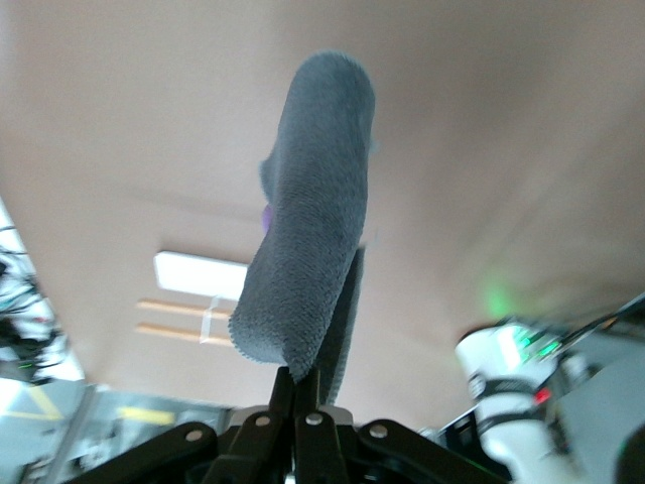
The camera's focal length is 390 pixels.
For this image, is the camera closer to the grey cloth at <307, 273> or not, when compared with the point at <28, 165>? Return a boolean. True
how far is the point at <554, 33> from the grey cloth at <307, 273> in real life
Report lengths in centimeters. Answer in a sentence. I'd say 45.0 centimeters.
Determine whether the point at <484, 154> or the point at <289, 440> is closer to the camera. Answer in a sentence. It looks like the point at <289, 440> is nearer.
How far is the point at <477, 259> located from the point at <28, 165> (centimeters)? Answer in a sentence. I get 75.1 centimeters.
